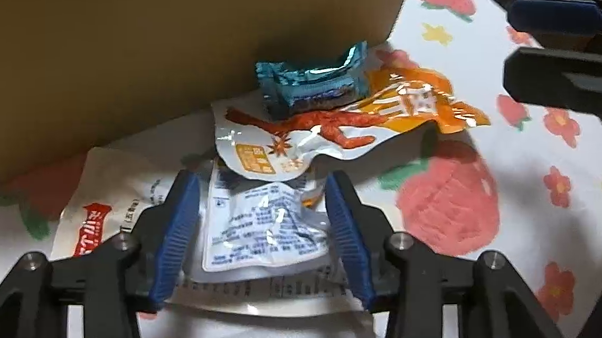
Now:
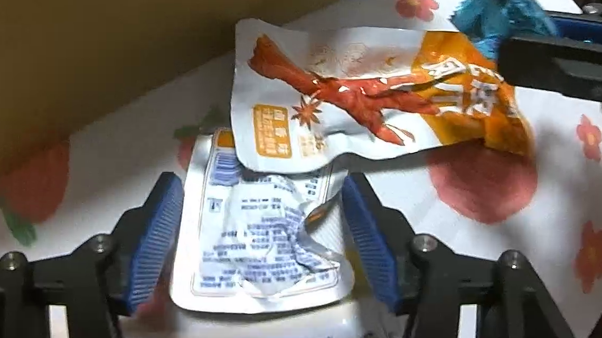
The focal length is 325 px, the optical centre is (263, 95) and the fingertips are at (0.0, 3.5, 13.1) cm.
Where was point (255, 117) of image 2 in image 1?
[238, 151]
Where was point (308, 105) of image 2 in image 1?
[279, 142]
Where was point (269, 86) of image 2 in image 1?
[246, 131]
